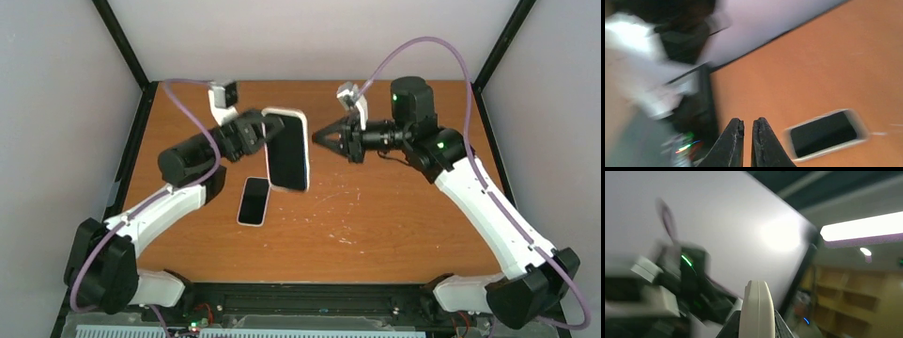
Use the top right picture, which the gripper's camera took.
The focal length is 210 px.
The width of the phone located at [826, 133] is 0.08 metres.
Physically, the phone located at [826, 133] is about 0.16 metres in length.
